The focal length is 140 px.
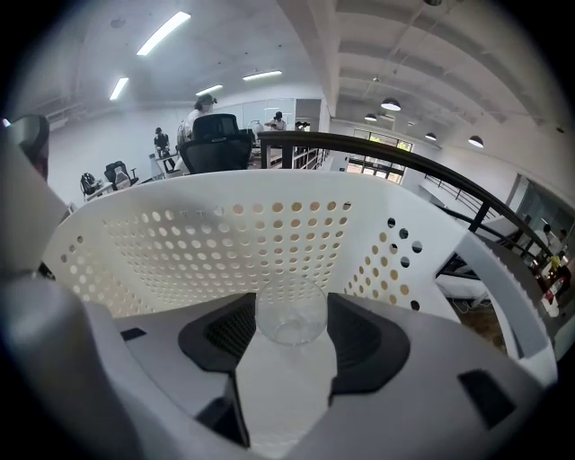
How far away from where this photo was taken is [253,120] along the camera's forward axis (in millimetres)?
4343

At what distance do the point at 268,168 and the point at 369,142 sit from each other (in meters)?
0.594

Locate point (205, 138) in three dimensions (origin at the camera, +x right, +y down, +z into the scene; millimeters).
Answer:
(-561, -584, 702)

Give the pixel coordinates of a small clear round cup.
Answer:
[290, 311]

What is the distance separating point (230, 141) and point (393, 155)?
1.020 meters

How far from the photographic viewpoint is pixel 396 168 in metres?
5.870

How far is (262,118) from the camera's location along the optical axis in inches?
167.48

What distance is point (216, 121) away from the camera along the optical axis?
0.683 metres

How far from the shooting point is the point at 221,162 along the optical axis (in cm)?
89.6

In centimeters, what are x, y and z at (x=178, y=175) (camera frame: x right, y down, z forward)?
(-54.9, -25.8, 52.4)

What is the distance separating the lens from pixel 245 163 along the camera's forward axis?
103.2 cm

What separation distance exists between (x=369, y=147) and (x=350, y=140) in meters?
0.103

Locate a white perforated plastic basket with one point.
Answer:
[207,235]

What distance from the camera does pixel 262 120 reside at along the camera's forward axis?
4321 mm

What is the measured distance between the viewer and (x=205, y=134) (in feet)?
2.246
